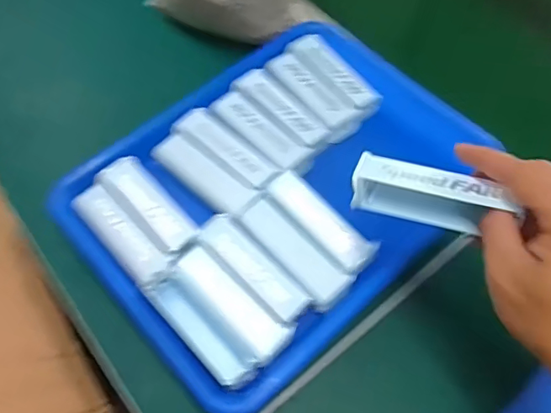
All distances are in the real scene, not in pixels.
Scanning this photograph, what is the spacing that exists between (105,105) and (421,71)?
1.766ft

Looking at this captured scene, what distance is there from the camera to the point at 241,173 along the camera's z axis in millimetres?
440

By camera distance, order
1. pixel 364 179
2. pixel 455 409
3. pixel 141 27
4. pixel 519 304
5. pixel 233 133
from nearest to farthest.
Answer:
pixel 519 304
pixel 364 179
pixel 455 409
pixel 233 133
pixel 141 27

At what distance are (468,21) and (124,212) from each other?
2.289ft

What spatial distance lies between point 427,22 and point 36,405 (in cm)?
80.9

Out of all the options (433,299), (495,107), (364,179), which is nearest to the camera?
(364,179)

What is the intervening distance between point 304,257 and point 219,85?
191 millimetres

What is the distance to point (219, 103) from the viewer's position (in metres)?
0.475

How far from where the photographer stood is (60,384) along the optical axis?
37.8cm

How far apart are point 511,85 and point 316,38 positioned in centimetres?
46.8

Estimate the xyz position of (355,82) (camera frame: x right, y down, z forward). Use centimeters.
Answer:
(7.7, -12.0, 49.4)

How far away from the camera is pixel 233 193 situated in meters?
0.430

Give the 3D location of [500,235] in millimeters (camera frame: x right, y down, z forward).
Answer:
(126, 16, 289)

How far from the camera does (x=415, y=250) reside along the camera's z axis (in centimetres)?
40.7

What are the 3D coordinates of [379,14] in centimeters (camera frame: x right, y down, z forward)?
(18.0, -33.1, 87.8)

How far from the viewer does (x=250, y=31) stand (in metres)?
0.532

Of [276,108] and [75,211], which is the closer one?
[75,211]

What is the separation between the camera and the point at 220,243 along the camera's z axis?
407 millimetres

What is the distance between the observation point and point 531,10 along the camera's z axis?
0.812 m

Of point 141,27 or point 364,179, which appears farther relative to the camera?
point 141,27

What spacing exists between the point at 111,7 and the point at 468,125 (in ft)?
1.614

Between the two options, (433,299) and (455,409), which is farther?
(433,299)

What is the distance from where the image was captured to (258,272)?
1.308ft
